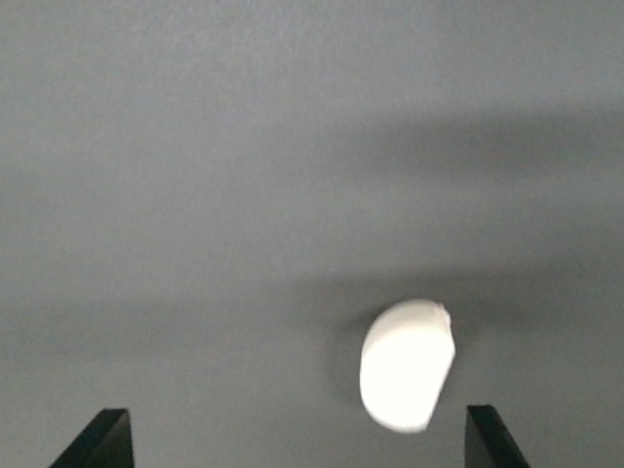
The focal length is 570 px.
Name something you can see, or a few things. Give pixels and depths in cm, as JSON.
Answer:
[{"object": "bun", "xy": [406, 365], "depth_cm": 28.9}]

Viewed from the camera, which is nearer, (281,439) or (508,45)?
(508,45)

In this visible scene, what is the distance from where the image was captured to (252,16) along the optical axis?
10.96 inches

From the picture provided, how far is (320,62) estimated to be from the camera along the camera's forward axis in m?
0.281

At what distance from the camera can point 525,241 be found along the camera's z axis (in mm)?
295

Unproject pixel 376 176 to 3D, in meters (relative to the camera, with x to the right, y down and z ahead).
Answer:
(0.034, -0.030, 0.295)

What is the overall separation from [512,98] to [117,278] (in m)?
0.234

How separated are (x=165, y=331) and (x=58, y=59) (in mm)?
157

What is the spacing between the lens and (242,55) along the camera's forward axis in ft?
0.933

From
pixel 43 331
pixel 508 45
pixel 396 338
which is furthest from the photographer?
pixel 43 331

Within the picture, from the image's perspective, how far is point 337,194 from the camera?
30.0cm

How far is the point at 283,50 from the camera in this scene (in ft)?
0.923

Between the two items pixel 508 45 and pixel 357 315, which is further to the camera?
pixel 357 315

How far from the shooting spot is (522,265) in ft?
0.982

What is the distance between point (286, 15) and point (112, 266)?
0.547 feet

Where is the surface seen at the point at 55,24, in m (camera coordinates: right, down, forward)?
(-0.129, -0.105, 0.290)

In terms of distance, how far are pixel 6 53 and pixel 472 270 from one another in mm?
268

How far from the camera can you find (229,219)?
1.018 feet
